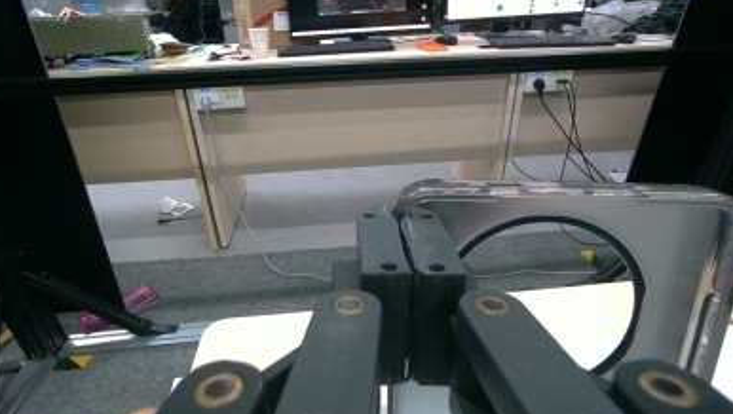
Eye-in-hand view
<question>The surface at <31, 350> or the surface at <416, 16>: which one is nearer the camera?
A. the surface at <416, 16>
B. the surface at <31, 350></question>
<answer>B</answer>
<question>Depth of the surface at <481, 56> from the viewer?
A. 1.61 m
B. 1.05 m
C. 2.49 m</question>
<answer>B</answer>
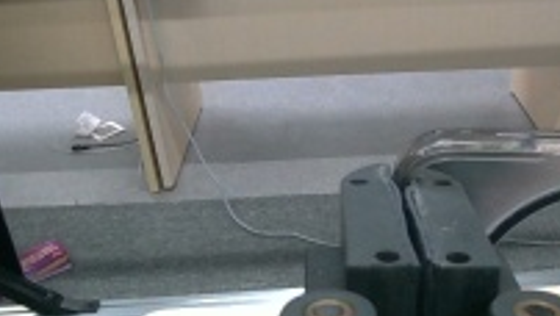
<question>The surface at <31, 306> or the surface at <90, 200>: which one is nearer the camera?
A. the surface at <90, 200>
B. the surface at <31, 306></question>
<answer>B</answer>
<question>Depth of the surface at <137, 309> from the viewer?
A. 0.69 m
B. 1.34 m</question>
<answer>B</answer>
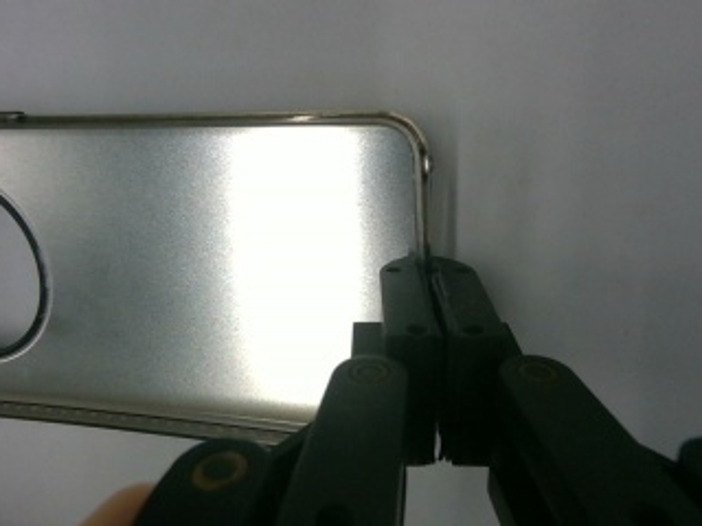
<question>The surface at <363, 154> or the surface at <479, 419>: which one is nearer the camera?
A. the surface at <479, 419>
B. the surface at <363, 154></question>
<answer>A</answer>
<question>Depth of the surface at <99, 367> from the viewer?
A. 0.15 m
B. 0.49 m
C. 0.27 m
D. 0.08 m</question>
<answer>A</answer>
